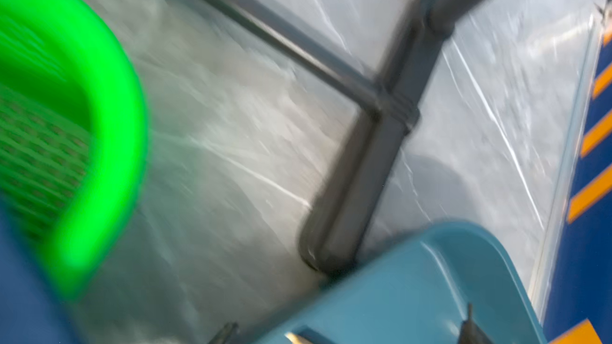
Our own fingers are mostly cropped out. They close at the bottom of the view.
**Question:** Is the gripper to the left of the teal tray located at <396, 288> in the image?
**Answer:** Yes.

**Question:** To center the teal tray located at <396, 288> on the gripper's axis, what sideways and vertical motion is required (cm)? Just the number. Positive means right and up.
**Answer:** 3.5, -10.9

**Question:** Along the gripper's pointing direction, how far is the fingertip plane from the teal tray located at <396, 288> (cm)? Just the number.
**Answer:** 11.8

